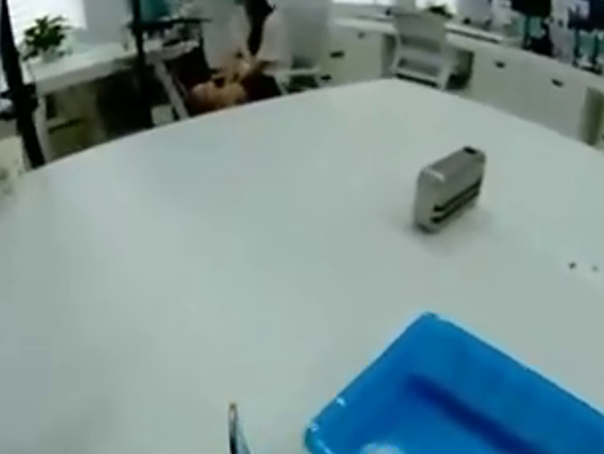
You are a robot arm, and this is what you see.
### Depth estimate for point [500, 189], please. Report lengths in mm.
537

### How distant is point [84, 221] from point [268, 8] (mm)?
1850

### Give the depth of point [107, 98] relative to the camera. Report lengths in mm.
2297

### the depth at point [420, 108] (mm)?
857

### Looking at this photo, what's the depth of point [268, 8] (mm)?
1925

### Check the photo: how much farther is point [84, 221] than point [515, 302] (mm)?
101

